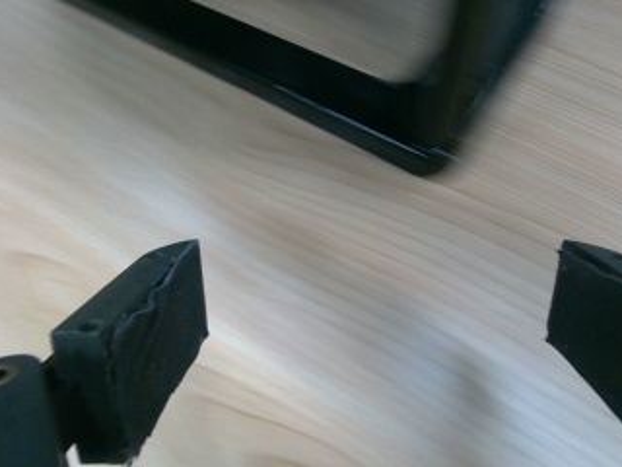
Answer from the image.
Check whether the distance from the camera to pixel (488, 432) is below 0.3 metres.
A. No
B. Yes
B. Yes
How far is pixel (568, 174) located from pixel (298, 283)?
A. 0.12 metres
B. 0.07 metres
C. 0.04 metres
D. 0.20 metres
A. 0.12 metres
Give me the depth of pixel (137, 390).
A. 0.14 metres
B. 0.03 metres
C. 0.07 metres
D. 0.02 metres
C. 0.07 metres
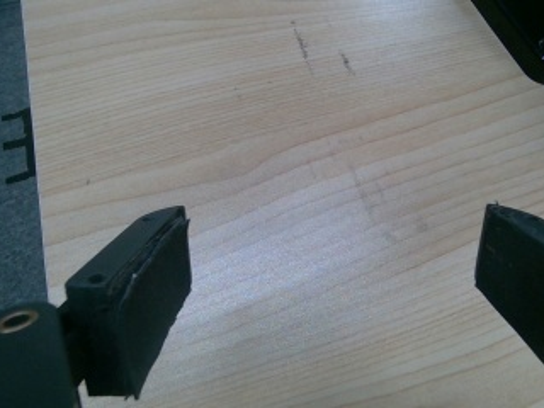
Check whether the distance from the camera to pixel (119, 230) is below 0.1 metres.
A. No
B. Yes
A. No
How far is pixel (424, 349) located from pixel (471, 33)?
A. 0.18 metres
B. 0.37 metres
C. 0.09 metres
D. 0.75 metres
A. 0.18 metres
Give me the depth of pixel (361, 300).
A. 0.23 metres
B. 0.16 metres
B. 0.16 metres
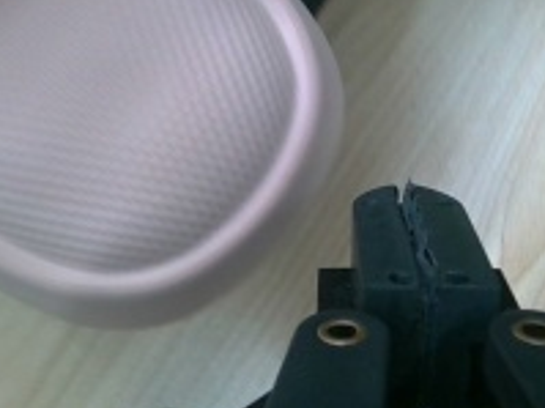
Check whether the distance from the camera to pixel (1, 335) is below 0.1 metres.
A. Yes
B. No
B. No
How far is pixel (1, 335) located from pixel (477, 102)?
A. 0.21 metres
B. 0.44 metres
A. 0.21 metres
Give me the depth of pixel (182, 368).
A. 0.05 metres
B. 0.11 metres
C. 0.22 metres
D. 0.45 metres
C. 0.22 metres
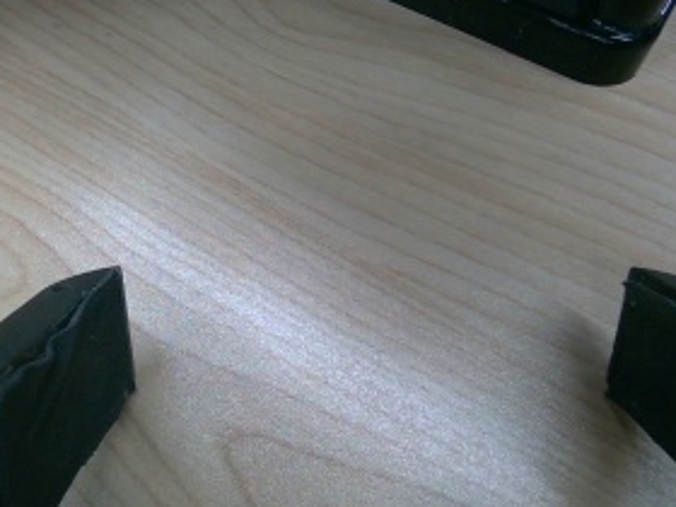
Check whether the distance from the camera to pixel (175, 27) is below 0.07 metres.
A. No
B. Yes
A. No
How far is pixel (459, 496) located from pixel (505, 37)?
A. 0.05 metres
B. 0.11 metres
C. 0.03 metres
B. 0.11 metres
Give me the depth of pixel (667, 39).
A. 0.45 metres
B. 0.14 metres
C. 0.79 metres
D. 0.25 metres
B. 0.14 metres
